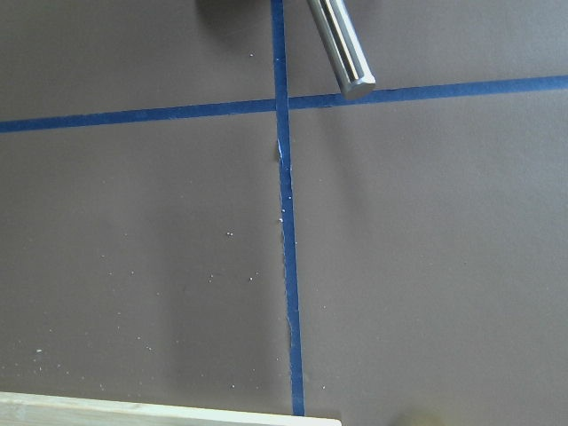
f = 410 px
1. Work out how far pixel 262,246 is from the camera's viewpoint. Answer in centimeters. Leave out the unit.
34.2
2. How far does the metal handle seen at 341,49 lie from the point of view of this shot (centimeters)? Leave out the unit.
22.2
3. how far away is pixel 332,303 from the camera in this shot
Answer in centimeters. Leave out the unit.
33.8
